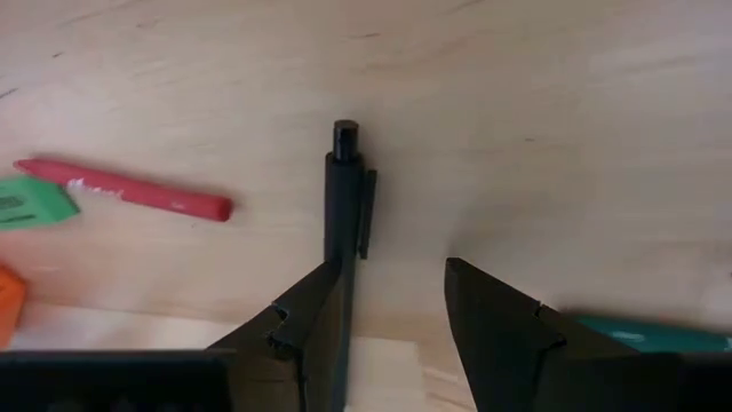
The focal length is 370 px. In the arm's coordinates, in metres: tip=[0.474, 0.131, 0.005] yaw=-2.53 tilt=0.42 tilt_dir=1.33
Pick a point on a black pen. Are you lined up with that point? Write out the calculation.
Black pen: pixel (341, 218)
Going straight down, the gripper lands at: (404, 257)
Gap right in the picture ≈ -0.018 m
Gap up in the picture ≈ 0.015 m
Picture right, in the arm's axes = (cos(yaw), sin(yaw)) = (cos(-2.53), sin(-2.53)) = (-0.819, -0.574)
Picture up, in the arm's axes = (-sin(yaw), cos(yaw)) = (0.574, -0.819)
Move = gap right × picture right + gap up × picture up = -0.018 × (-0.819, -0.574) + 0.015 × (0.574, -0.819) = (0.023, -0.002) m
Goal = tip + move = (0.474, 0.131) + (0.023, -0.002) = (0.497, 0.129) m
Length of the move = √(0.023² + (-0.002)²) = 0.023 m
Lined up (within 0.02 m)? 0.023 ≥ 0.02, so no
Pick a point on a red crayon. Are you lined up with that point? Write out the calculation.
Red crayon: pixel (127, 190)
Going straight down, the gripper lands at: (404, 257)
Gap right in the picture ≈ -0.096 m
Gap up in the picture ≈ 0.009 m
Picture right, in the arm's axes = (cos(yaw), sin(yaw)) = (cos(-2.53), sin(-2.53)) = (-0.819, -0.574)
Picture up, in the arm's axes = (-sin(yaw), cos(yaw)) = (0.574, -0.819)
Move = gap right × picture right + gap up × picture up = -0.096 × (-0.819, -0.574) + 0.009 × (0.574, -0.819) = (0.084, 0.048) m
Goal = tip + move = (0.474, 0.131) + (0.084, 0.048) = (0.558, 0.179) m
Length of the move = √(0.084² + 0.048²) = 0.097 m
Lined up (within 0.02 m)? 0.097 ≥ 0.02, so no
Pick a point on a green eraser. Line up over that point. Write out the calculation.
Green eraser: pixel (29, 204)
Going straight down, the gripper lands at: (404, 257)
Gap right in the picture ≈ -0.151 m
Gap up in the picture ≈ -0.008 m (as if seen from straight overhead; perspective puts the point's pixel above the landing spot)
Picture right, in the arm's axes = (cos(yaw), sin(yaw)) = (cos(-2.53), sin(-2.53)) = (-0.819, -0.574)
Picture up, in the arm's axes = (-sin(yaw), cos(yaw)) = (0.574, -0.819)
Move = gap right × picture right + gap up × picture up = -0.151 × (-0.819, -0.574) + (-0.008) × (0.574, -0.819) = (0.119, 0.093) m
Goal = tip + move = (0.474, 0.131) + (0.119, 0.093) = (0.593, 0.224) m
Length of the move = √(0.119² + 0.093²) = 0.151 m
Lined up before moving (within 0.02 m)? 0.151 ≥ 0.02, so no
